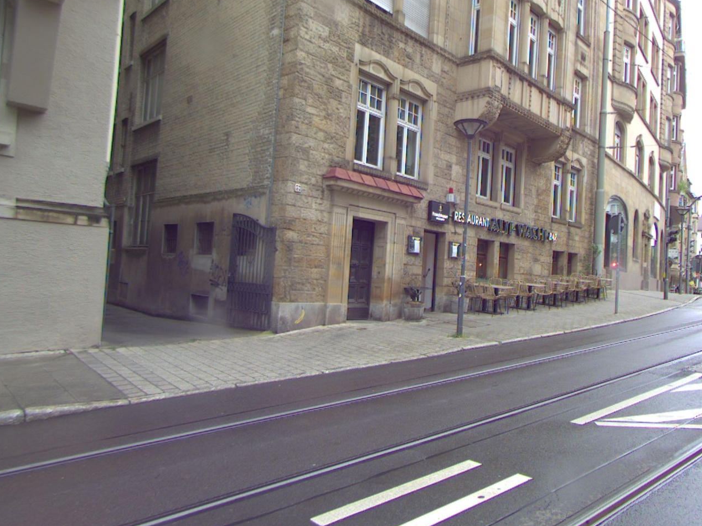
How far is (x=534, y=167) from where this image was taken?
18362 millimetres

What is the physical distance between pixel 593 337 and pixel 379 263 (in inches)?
193

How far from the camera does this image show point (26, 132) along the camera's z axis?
7.94 m

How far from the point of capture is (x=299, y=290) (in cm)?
1117

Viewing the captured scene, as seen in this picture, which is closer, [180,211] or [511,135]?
[180,211]

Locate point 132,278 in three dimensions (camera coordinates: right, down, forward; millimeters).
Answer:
(-6435, 437, 16377)

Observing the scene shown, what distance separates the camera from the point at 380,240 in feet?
42.4

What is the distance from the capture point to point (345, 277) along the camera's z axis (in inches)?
496

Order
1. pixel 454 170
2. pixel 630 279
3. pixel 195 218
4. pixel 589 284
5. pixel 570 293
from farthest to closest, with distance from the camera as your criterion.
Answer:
pixel 630 279 → pixel 589 284 → pixel 570 293 → pixel 454 170 → pixel 195 218

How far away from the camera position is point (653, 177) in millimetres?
33009

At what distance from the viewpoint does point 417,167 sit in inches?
553

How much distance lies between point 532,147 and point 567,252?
5301mm

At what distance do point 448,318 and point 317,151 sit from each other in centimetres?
484

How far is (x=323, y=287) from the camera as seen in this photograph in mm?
11553

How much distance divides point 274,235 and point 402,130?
191 inches

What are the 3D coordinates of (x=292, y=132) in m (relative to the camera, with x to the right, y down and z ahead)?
(-1.16, -2.48, 10.77)

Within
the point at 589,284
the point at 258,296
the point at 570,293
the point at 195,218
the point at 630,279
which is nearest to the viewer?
the point at 258,296

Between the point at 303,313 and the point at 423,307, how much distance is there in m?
4.43

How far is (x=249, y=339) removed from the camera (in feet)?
31.7

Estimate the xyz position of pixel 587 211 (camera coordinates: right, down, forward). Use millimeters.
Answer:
(9678, -2040, 21872)

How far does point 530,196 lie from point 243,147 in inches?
416

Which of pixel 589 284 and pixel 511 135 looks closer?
pixel 511 135

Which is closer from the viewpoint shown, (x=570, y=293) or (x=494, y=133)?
(x=494, y=133)
